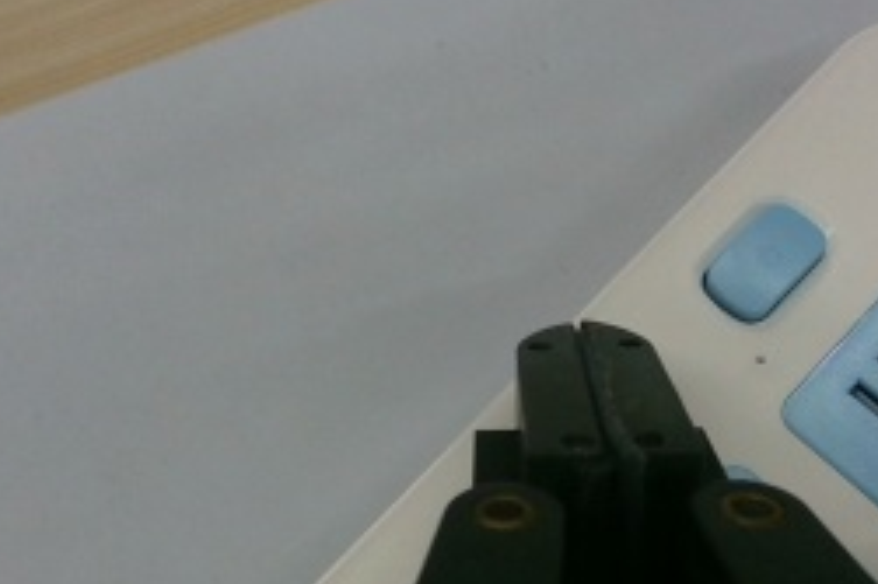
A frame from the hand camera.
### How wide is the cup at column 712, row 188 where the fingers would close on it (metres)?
Cup not found.

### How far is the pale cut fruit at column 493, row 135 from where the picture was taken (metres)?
Pale cut fruit not visible.

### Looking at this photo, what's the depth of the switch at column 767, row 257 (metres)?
0.112 m.

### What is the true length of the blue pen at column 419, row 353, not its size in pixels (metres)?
No blue pen visible.

